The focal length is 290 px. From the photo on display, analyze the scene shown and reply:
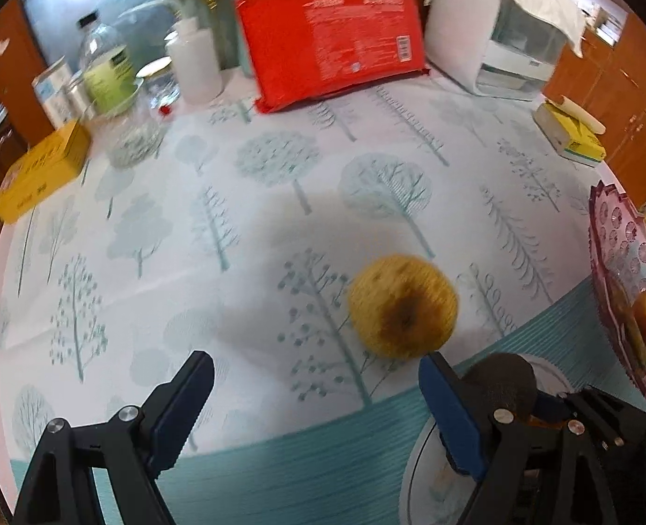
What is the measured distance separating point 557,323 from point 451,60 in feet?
1.399

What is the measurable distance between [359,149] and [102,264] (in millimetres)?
287

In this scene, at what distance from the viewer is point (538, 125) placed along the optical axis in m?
0.369

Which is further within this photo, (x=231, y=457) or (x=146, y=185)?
(x=146, y=185)

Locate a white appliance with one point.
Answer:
(502, 31)

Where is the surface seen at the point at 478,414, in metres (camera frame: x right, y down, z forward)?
(0.048, 0.045, 0.069)

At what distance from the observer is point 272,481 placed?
15.0 centimetres

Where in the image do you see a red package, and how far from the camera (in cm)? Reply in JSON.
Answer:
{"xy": [329, 40], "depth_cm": 26.4}

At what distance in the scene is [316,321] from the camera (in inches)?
8.03

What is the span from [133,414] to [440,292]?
159mm

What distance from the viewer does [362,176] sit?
0.886 feet

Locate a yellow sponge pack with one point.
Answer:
(572, 134)

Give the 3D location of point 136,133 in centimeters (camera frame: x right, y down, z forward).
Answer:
(-21.3, -15.4, 25.9)

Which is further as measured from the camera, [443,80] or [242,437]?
[443,80]

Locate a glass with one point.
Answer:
(132,134)

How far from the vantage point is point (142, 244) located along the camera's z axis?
22.8 centimetres

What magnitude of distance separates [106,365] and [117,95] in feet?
1.123

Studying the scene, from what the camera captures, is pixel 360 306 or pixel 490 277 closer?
pixel 360 306

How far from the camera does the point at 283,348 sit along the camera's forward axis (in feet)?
0.637

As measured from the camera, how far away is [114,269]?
21.5 cm

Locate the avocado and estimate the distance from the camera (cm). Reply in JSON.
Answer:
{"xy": [509, 385], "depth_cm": 13.5}

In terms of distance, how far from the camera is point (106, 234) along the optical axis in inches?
9.13

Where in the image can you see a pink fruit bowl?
(619, 261)
